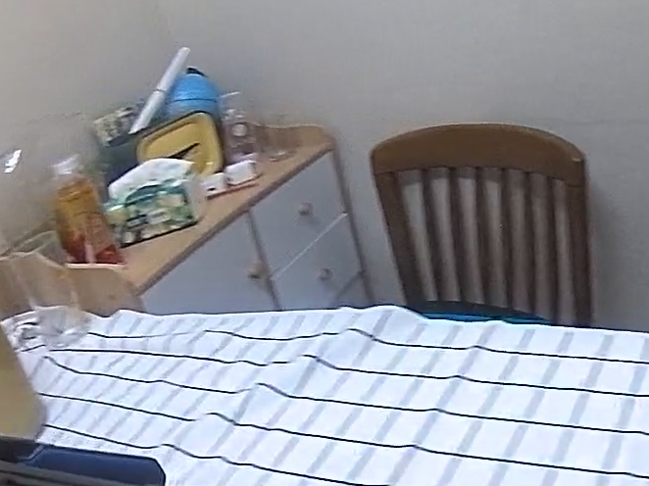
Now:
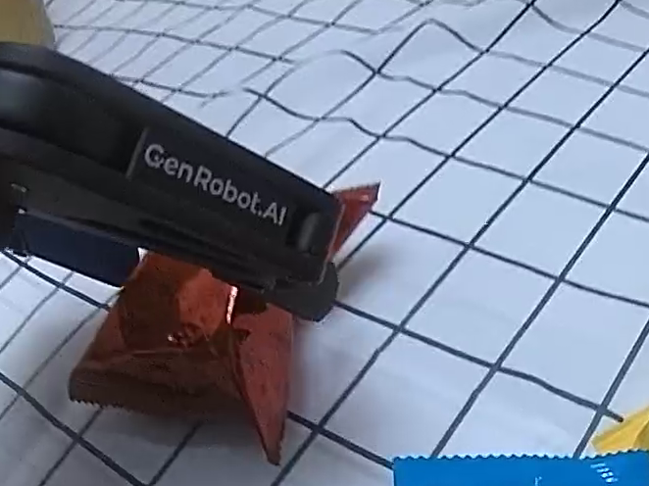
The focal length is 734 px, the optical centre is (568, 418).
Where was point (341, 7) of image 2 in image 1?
[215, 375]
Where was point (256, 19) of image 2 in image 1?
[167, 389]
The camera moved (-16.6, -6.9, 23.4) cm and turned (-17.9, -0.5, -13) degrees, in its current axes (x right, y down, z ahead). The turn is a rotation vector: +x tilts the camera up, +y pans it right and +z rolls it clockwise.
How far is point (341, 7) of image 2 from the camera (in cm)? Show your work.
Same point in image 1: (215, 375)
Lens distortion: too large to triangulate
Depth by eye: about 38.0 cm
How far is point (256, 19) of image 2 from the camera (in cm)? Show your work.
Same point in image 1: (167, 389)
Lens distortion: too large to triangulate
Depth by eye: about 37.4 cm
